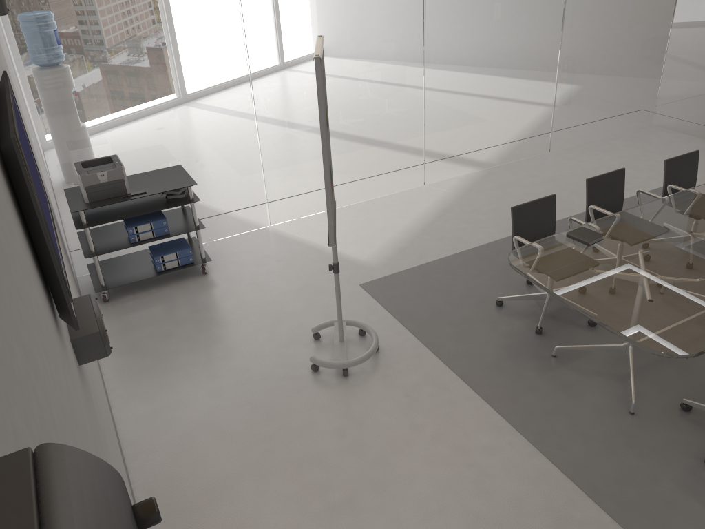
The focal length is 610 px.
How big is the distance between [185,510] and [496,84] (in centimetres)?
549

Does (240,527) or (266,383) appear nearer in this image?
(240,527)

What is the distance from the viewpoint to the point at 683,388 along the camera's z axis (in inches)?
151

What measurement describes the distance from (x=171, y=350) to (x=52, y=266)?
2876 mm

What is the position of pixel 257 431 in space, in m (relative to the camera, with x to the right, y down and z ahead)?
(-0.58, 1.02, 3.71)

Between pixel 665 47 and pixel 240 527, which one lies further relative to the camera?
pixel 665 47

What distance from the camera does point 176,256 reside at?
5243mm

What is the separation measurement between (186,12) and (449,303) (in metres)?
3.21

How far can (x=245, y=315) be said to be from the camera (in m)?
4.82

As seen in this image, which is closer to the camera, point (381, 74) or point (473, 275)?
point (473, 275)

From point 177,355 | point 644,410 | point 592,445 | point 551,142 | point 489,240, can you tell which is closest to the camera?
point 592,445

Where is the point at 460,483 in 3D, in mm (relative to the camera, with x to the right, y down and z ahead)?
(580, 1181, 3289)

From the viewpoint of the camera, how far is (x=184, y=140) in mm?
5463

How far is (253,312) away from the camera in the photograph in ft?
16.0

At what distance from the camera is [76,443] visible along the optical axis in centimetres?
133

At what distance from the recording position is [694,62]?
7.60 metres

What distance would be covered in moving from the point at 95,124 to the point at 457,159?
12.7ft

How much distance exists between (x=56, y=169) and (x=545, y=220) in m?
3.97

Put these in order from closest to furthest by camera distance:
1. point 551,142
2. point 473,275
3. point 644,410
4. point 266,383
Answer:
point 644,410
point 266,383
point 473,275
point 551,142

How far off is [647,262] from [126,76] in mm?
4181

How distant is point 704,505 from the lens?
3.08 metres

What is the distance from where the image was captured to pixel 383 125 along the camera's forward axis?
251 inches

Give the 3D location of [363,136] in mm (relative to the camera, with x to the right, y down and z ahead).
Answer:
(110, -1320, 6311)
